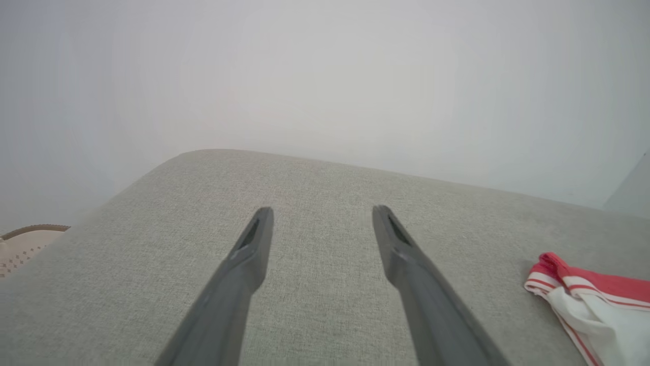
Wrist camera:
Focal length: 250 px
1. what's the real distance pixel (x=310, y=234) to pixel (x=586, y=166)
74.4 cm
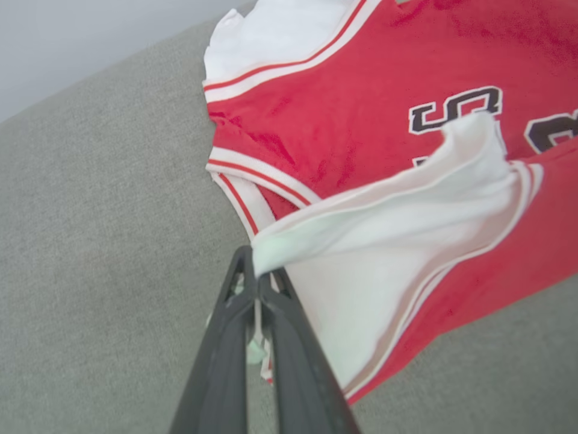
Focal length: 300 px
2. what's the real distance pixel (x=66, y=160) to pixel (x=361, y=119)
27.5 cm
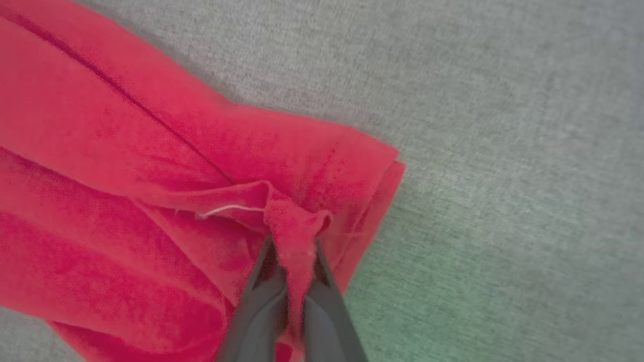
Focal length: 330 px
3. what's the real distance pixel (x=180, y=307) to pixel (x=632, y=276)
15.8 cm
